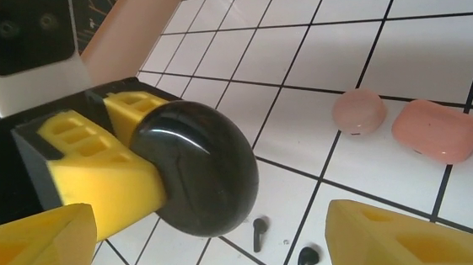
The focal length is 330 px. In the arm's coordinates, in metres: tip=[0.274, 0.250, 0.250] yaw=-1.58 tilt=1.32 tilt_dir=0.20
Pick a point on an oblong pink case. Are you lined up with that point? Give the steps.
Oblong pink case: pixel (428, 127)
Going straight down, the gripper lands: below the image
Error right in the image ~ 0.063 m
Error up in the image ~ 0.133 m
Image right, in the arm's axes = (cos(yaw), sin(yaw)) = (cos(-1.58), sin(-1.58)) = (-0.009, -1.000)
Image up, in the arm's axes = (-sin(yaw), cos(yaw)) = (1.000, -0.009)
Move = error right * image right + error up * image up = 0.063 * (-0.009, -1.000) + 0.133 * (1.000, -0.009) = (0.132, -0.064) m
Target = tip + move = (0.274, 0.250) + (0.132, -0.064) = (0.406, 0.186) m
Length of the move = sqrt(0.132**2 + (-0.064)**2) = 0.147 m
Lined up (within 0.02 m)? 0.147 >= 0.02, so no
